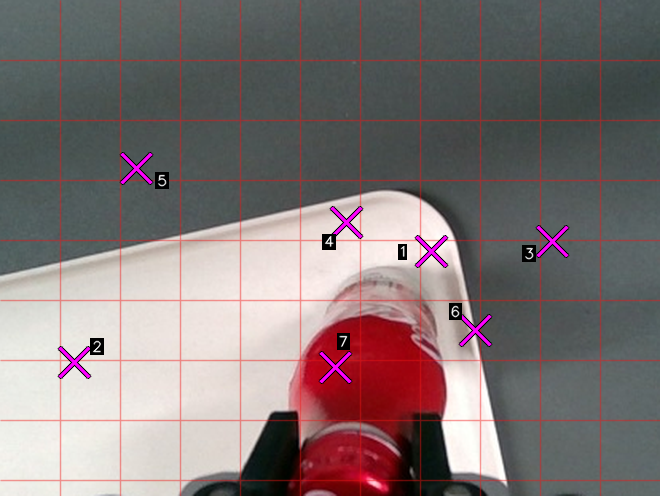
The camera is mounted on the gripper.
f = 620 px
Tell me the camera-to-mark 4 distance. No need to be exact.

Looks like 0.30 m.

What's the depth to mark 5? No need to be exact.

The depth is 0.32 m.

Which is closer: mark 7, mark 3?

Looks like mark 7.

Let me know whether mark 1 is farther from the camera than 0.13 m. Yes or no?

Yes

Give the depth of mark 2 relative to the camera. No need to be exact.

It's 0.33 m away.

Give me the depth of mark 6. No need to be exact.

Its depth is about 0.30 m.

